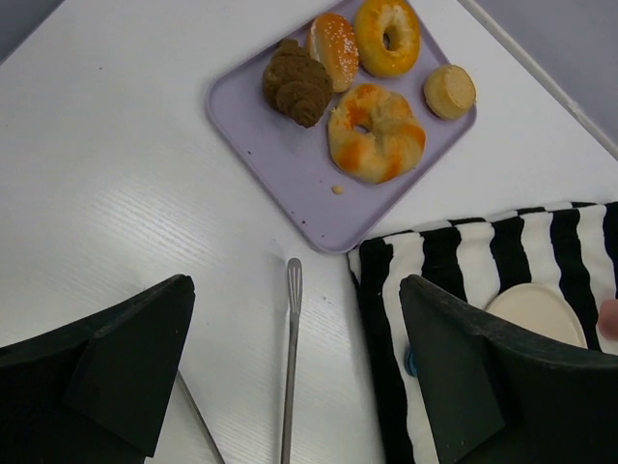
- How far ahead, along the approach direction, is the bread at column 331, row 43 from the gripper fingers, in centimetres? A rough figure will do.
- 31 cm.
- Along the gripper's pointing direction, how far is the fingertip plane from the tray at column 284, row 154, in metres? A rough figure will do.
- It's 0.23 m.
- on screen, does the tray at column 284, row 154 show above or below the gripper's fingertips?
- The tray at column 284, row 154 appears above the gripper's fingertips in the photo.
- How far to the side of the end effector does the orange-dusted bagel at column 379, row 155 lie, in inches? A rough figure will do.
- About 3 in to the right, I think.
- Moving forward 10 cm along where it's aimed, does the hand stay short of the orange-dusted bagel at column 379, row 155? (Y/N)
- Y
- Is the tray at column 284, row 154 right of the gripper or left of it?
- From what I can see, left.
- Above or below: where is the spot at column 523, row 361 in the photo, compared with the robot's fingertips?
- In the photo, the spot at column 523, row 361 is below the robot's fingertips.
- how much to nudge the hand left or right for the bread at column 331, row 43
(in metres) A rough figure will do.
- 0.03 m to the right or so.
